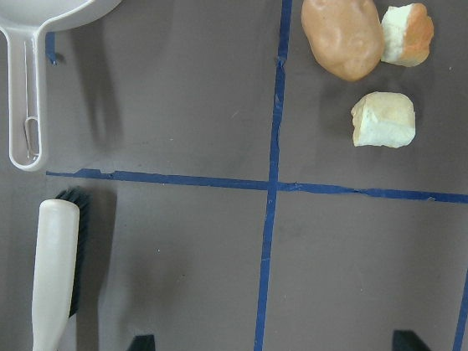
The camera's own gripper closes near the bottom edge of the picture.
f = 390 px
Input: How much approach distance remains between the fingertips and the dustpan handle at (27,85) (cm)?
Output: about 20.4cm
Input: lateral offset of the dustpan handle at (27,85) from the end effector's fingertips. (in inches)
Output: left 8.1in
